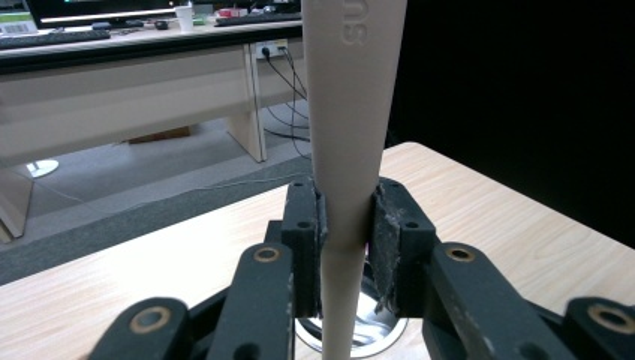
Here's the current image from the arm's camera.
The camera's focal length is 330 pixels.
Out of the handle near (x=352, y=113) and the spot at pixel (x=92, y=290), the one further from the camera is the spot at pixel (x=92, y=290).
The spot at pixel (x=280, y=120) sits 2.310 m from the camera.
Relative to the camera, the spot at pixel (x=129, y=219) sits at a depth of 1.493 m.
